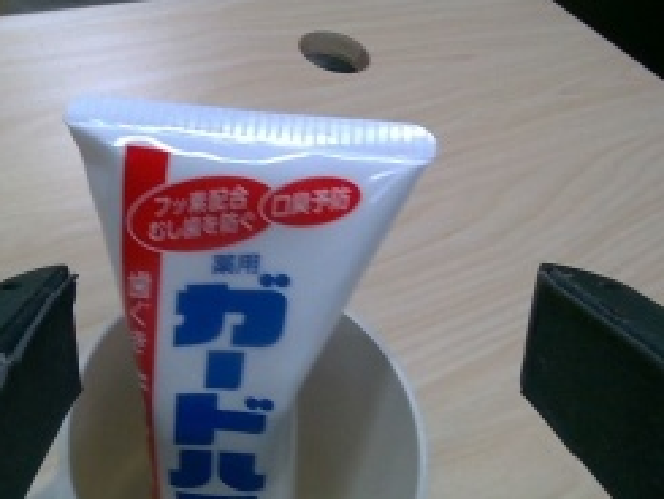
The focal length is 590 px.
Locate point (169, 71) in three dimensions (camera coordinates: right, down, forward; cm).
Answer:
(-9.7, -10.6, 34.1)

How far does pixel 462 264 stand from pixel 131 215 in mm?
232

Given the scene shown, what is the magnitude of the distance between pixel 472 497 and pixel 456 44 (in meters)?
0.333

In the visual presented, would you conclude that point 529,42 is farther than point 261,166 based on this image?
Yes

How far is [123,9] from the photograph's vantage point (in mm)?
370

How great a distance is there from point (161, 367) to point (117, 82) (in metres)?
0.266

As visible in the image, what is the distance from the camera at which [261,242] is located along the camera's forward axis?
9.7cm

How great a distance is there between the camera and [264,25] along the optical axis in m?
0.401

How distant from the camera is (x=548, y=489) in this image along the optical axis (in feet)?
0.786

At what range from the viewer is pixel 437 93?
40.2 cm

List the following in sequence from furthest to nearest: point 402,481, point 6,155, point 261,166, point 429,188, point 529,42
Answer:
point 529,42 → point 429,188 → point 6,155 → point 402,481 → point 261,166

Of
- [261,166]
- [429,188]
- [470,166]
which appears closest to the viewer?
[261,166]

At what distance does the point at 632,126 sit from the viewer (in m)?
0.438

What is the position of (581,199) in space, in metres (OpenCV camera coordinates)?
(0.143, -0.029, 0.368)

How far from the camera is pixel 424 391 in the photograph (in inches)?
9.88

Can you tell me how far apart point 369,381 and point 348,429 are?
0.78 inches

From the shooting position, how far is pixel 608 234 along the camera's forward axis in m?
0.352

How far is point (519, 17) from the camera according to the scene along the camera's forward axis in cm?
50.7

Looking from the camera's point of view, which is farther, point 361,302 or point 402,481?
point 361,302

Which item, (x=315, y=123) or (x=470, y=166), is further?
(x=470, y=166)

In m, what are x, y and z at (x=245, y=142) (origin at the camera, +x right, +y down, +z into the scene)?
(-0.014, -0.017, 0.095)

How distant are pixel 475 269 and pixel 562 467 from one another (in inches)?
3.88
